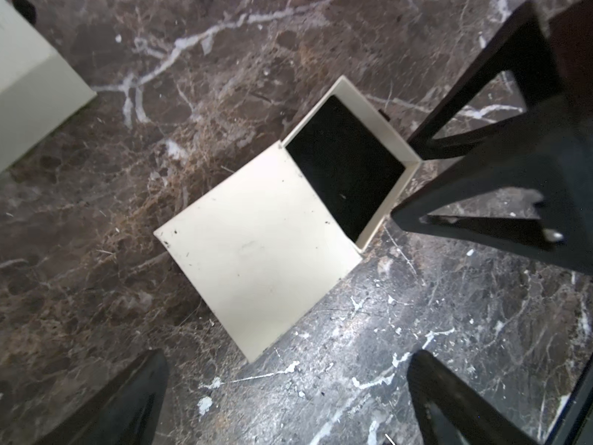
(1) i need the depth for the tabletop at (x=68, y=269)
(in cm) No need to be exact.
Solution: 14 cm
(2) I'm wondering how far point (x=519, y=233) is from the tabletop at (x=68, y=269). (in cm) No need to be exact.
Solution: 23 cm
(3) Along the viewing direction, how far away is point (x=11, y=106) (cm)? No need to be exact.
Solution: 11 cm
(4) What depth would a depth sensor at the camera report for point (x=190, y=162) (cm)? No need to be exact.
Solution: 16 cm
